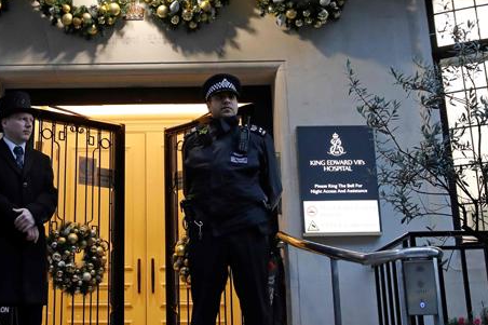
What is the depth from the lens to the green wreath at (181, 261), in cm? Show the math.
Opposite edges: (182, 236), (184, 281)
Actual span across the line of sight: about 38.1 cm
Span in the image = sqrt((184 - 182)^2 + (281 - 236)^2) = 45 px
Focal length: about 740 px
Depth = focal length * actual span / span in the image = 740 * 38.1 / 45 = 626.5 cm
